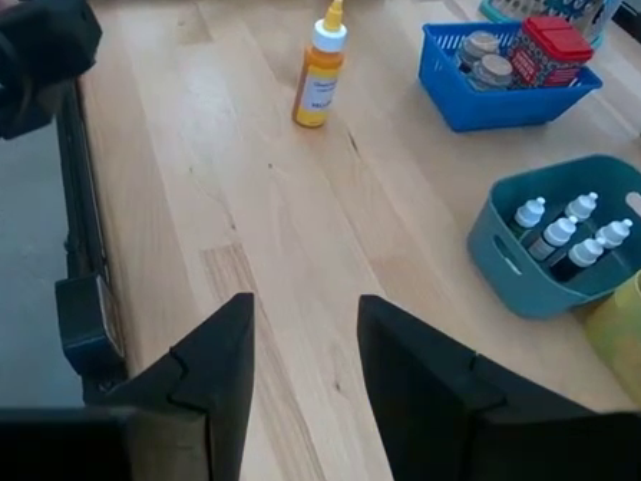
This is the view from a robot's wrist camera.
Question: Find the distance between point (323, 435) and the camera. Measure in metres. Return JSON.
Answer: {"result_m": 0.297}

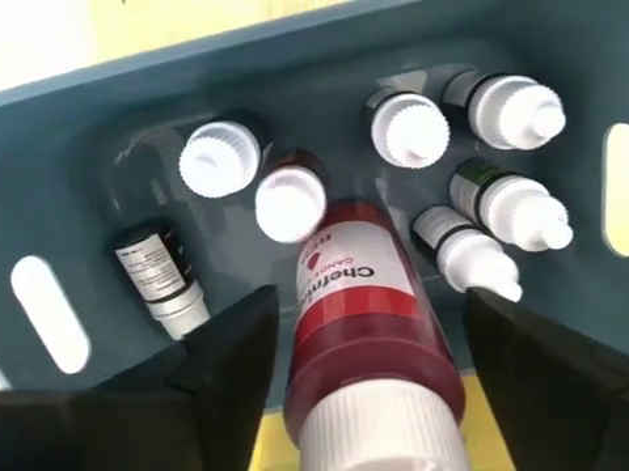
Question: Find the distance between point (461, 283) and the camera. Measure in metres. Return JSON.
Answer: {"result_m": 0.111}

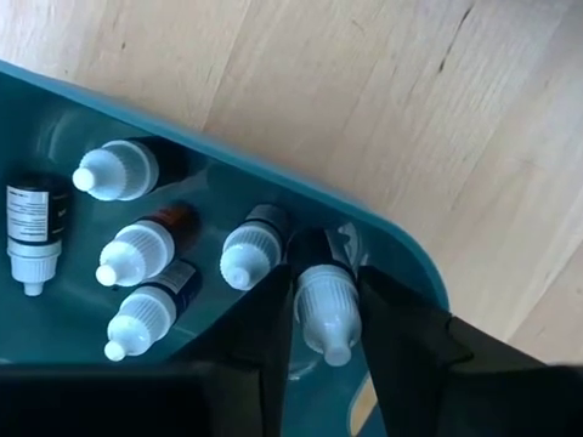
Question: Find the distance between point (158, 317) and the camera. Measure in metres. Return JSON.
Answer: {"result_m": 0.124}

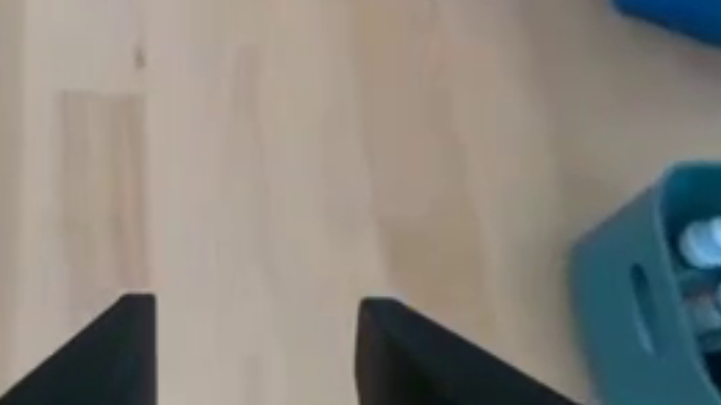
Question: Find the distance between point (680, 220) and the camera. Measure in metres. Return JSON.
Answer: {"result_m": 0.400}

